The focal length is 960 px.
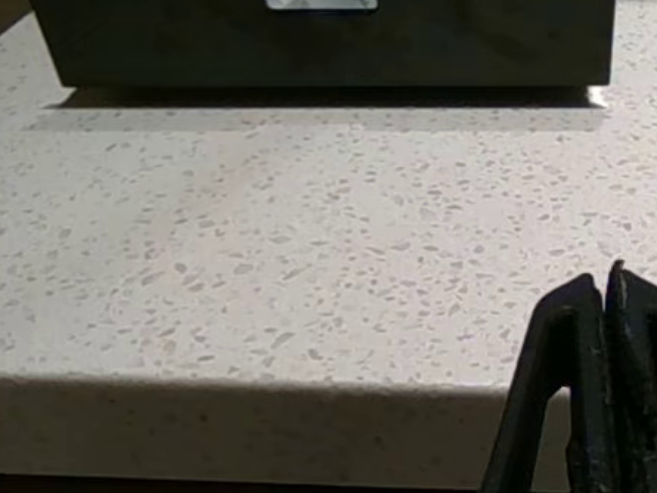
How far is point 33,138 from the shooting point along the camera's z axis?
1.300 feet

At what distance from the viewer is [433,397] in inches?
9.63

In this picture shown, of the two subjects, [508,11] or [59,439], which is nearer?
[59,439]

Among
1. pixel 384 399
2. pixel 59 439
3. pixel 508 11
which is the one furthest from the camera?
pixel 508 11

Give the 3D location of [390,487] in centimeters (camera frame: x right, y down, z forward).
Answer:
(1.8, 7.0, 27.4)

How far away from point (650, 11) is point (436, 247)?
23.6 centimetres

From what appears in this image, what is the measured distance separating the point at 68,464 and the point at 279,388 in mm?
76

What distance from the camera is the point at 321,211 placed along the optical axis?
325 mm

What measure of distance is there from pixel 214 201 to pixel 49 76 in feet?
0.471

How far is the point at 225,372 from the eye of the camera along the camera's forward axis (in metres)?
0.261

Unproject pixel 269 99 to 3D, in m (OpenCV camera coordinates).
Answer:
(-0.021, -0.058, 0.403)

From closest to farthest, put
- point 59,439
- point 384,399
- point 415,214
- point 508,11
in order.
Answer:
point 384,399, point 59,439, point 415,214, point 508,11

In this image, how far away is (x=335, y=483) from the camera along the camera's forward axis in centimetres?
27.1

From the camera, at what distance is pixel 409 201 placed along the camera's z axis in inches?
12.76

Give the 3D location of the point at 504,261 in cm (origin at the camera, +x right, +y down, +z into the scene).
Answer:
(5.3, 0.4, 28.7)

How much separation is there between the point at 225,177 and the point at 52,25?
3.79 inches

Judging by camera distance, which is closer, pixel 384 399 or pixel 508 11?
pixel 384 399

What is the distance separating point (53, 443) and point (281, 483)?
0.064 metres

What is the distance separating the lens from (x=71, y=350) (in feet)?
0.914

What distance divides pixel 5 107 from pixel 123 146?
7.0 cm

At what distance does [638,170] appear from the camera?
326 millimetres

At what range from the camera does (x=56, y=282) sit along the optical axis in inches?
12.14

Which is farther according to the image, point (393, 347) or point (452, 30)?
point (452, 30)
